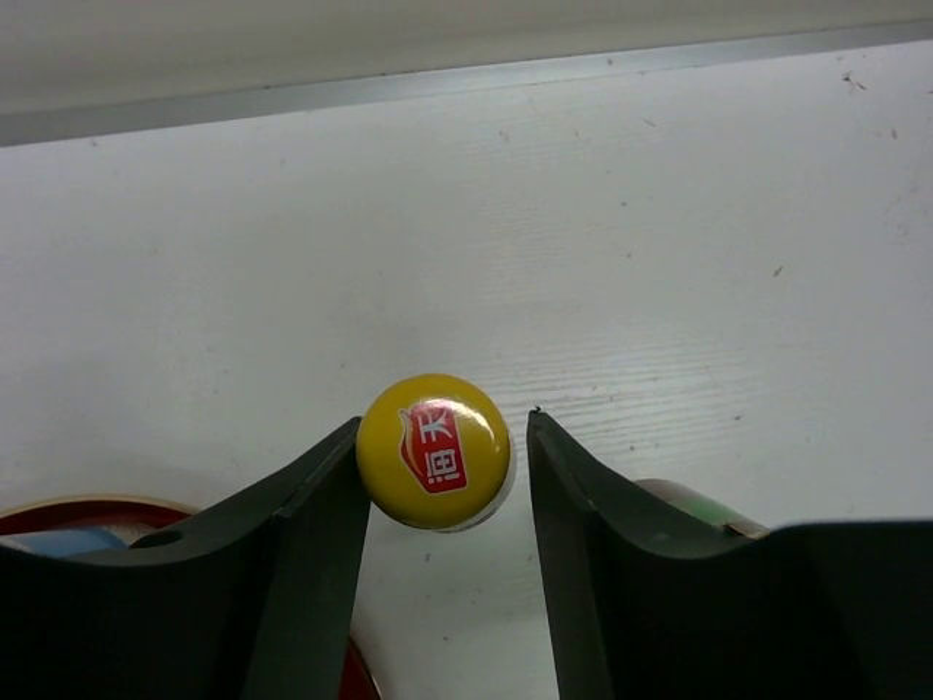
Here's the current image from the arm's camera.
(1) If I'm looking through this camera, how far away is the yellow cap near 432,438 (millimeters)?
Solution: 120 millimeters.
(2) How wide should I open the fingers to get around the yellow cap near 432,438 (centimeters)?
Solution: 3.3 centimeters.
